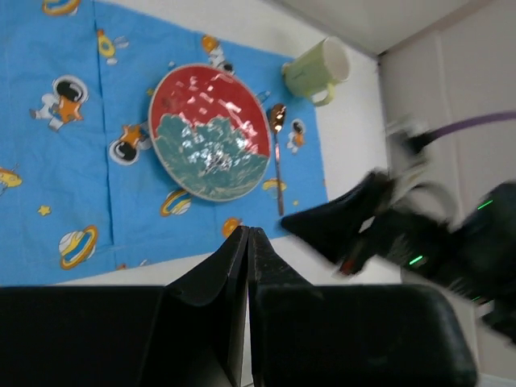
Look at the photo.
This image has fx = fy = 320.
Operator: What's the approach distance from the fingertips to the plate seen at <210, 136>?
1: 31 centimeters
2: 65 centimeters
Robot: 1: 31 centimeters
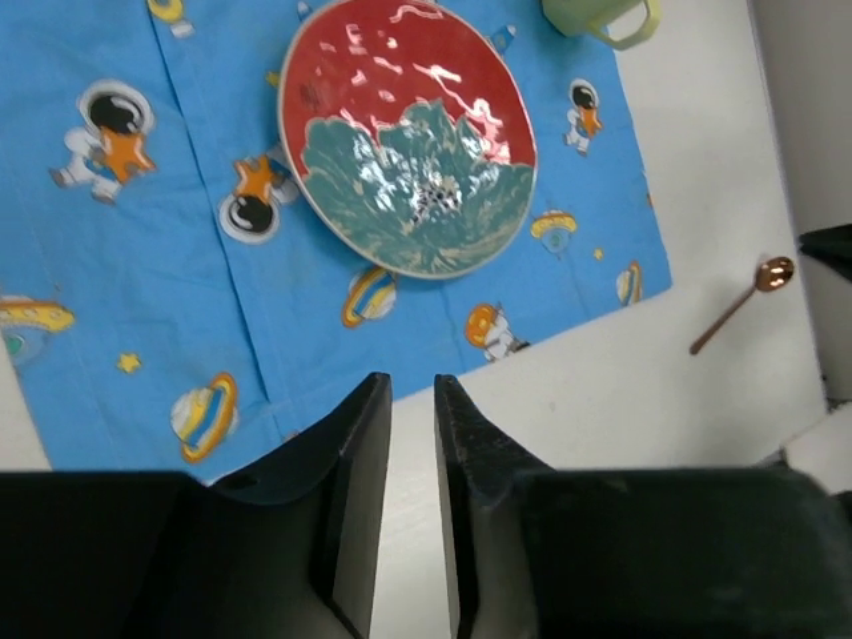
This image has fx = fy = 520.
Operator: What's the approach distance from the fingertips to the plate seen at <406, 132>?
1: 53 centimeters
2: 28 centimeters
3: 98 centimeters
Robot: 2: 28 centimeters
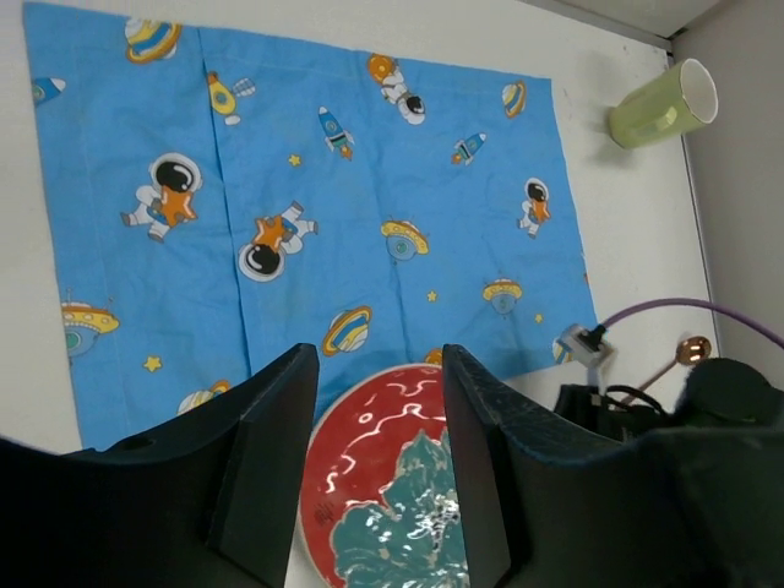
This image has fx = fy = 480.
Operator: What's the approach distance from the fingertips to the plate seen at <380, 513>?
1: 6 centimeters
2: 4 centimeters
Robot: 2: 4 centimeters
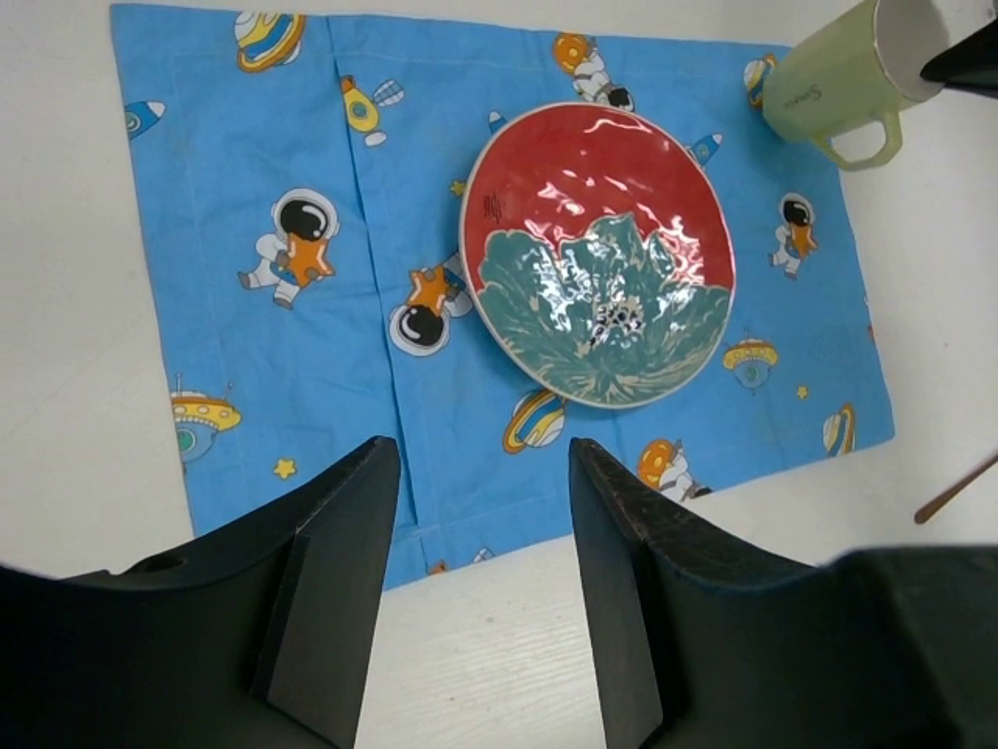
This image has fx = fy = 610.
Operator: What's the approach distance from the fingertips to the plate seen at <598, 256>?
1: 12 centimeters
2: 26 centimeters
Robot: 2: 26 centimeters
